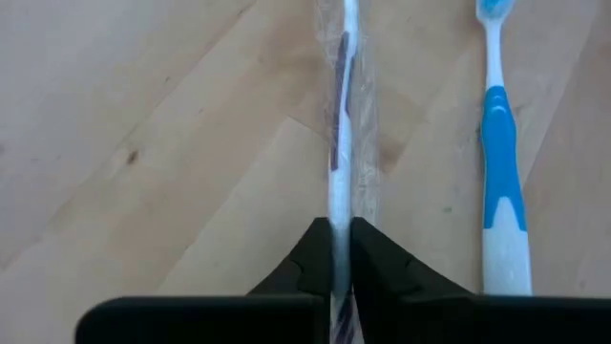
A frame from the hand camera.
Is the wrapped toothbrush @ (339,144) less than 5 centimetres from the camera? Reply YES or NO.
NO.
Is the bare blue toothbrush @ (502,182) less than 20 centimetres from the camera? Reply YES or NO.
YES.
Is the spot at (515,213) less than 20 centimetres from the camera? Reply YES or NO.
YES.
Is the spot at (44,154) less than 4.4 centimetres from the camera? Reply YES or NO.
NO.
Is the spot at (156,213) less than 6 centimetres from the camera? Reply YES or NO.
NO.
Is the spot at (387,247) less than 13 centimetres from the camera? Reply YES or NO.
YES.
